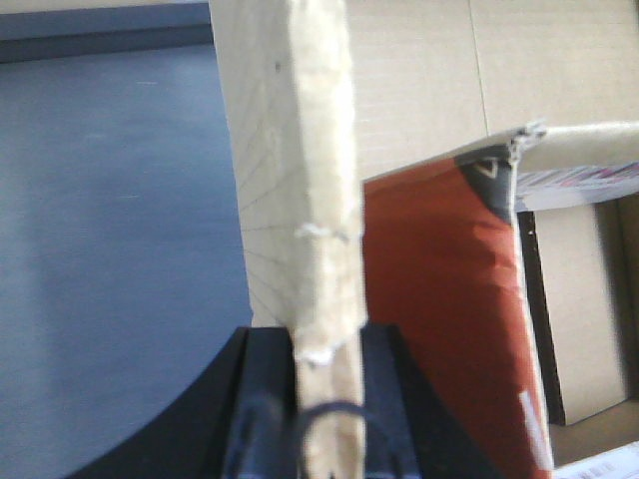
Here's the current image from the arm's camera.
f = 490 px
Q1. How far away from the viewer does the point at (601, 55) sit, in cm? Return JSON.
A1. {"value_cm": 34.4}

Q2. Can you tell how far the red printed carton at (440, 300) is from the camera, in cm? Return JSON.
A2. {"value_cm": 15.2}

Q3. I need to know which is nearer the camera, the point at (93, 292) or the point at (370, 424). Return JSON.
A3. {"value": "point at (370, 424)"}

